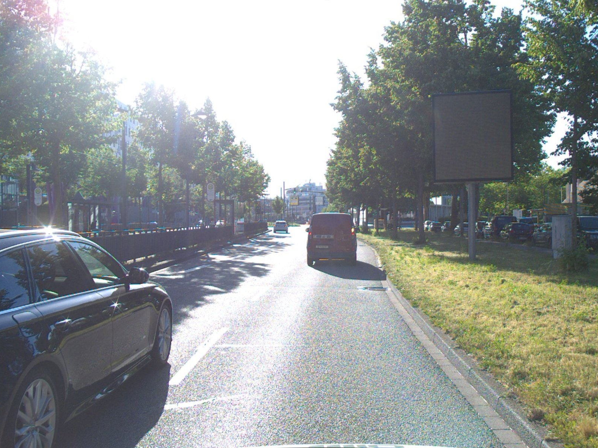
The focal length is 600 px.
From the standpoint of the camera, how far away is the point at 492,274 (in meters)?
14.5

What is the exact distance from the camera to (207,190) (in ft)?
127

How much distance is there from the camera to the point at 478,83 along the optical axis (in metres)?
20.8

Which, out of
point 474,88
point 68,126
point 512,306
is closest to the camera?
point 512,306

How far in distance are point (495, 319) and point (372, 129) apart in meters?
26.0

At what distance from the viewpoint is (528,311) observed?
29.2 feet

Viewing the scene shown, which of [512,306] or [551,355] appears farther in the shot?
[512,306]

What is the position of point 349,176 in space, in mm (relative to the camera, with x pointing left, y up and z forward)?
(-4434, 3956, 52866)

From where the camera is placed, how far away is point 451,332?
7.92 meters

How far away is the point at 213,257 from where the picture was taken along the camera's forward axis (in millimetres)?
25730

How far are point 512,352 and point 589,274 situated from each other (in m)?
9.01

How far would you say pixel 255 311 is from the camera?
1057 cm

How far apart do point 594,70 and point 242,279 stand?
1065 cm

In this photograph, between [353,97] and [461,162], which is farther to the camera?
[353,97]

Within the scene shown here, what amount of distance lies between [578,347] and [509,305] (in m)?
2.69

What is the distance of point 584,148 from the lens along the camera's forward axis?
15720mm

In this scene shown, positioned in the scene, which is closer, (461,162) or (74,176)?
(461,162)

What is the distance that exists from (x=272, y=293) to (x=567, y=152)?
8.48 meters

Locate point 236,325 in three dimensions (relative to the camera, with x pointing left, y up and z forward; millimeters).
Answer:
(937, -1462, 9169)

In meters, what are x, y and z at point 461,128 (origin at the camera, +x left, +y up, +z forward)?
(-5.12, 2.85, 18.79)

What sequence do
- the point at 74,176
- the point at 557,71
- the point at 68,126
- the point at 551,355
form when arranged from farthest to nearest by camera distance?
the point at 74,176
the point at 557,71
the point at 68,126
the point at 551,355

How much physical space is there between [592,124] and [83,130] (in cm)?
1216

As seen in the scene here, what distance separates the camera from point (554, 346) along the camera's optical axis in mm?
6545
